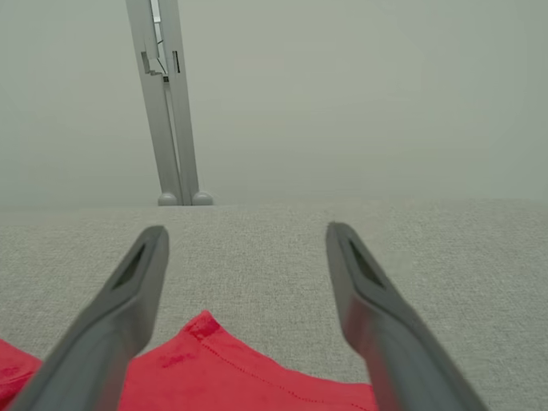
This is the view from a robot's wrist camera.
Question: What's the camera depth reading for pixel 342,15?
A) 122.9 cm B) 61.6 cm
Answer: B

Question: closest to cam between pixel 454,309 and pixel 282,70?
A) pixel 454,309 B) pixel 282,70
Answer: A

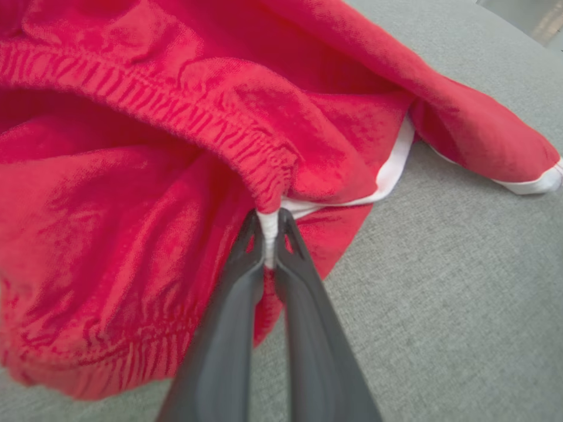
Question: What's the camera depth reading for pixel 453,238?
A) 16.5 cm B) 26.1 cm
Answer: A

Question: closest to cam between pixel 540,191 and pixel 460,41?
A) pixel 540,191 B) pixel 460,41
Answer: A

